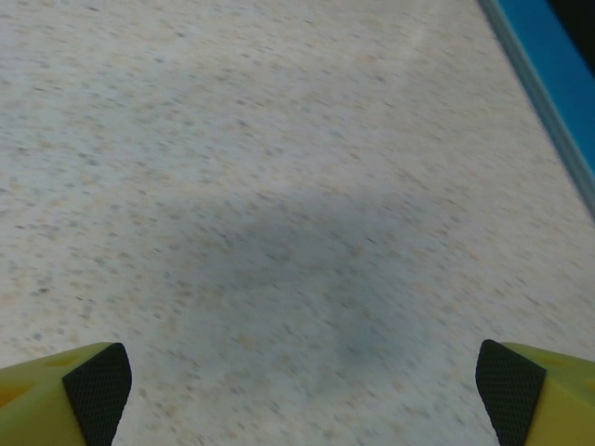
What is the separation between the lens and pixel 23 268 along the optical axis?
6.45 inches

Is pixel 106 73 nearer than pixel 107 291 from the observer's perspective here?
No

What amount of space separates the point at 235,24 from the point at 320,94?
0.079m

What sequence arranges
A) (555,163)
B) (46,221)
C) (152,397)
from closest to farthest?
(152,397) < (46,221) < (555,163)

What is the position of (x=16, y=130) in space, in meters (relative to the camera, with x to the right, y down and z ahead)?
(-0.150, -0.051, 0.191)

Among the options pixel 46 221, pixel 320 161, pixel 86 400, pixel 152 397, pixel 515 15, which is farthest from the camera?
pixel 515 15

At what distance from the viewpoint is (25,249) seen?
0.549 ft

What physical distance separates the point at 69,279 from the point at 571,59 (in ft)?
1.264

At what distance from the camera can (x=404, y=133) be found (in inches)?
9.13

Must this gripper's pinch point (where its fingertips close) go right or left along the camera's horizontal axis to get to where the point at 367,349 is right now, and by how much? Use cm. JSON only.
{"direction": "right", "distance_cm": 3.2}

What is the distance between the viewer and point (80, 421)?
7.4cm

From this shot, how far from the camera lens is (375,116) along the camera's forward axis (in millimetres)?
234

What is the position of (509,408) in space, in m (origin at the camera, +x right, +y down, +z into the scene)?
(0.047, 0.041, 0.080)

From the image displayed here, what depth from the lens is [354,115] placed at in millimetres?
231

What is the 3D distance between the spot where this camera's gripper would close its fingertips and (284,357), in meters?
0.078

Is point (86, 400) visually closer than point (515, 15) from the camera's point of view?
Yes

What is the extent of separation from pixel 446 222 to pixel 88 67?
230 millimetres

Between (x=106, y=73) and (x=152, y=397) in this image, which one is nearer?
(x=152, y=397)

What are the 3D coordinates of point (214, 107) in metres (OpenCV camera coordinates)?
(-0.050, -0.071, 0.217)

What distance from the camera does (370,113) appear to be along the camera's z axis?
0.234 meters

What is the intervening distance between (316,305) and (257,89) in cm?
13.8

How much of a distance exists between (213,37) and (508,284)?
237 mm

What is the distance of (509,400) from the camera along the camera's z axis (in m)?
0.080

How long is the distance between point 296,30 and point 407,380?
23.3cm

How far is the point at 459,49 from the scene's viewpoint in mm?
273

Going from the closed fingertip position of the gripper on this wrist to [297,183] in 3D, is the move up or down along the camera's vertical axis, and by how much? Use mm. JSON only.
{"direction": "up", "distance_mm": 59}

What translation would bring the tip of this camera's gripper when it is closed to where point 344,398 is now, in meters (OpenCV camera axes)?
(0.019, 0.043, 0.071)
